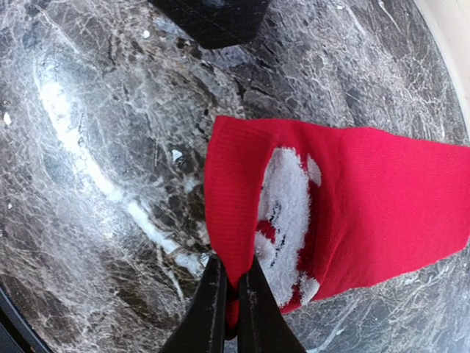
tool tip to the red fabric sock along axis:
23 millimetres
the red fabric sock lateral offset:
45 millimetres right
